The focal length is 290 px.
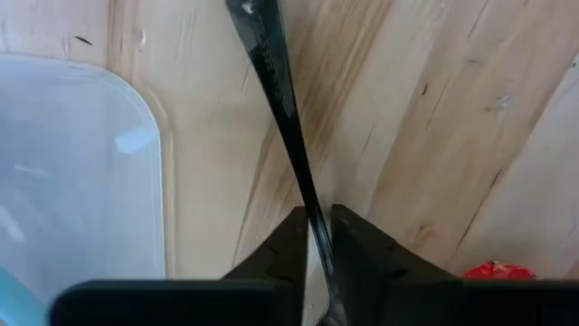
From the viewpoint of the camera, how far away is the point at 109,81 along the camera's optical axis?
94mm

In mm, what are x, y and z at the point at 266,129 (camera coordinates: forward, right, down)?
(95, -8, -12)

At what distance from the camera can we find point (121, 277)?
12.2cm

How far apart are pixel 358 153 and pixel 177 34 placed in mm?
68

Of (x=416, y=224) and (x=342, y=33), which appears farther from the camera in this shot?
(x=416, y=224)

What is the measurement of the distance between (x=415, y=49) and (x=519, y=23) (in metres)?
0.030

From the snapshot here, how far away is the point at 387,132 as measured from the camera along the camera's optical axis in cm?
9.7

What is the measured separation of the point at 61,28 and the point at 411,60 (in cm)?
10.8

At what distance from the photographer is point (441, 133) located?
96 millimetres

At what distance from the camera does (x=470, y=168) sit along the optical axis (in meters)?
0.100

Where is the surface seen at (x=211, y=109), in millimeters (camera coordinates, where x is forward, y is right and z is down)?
(93, -26, -18)

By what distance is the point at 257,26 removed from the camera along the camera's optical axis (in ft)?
0.273

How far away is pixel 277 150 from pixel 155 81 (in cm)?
4.5

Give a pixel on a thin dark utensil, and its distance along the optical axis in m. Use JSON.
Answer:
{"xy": [275, 100], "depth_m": 0.090}

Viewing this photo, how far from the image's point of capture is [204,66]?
3.49 inches

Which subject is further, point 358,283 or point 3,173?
point 3,173

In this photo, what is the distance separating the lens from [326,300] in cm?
12.0
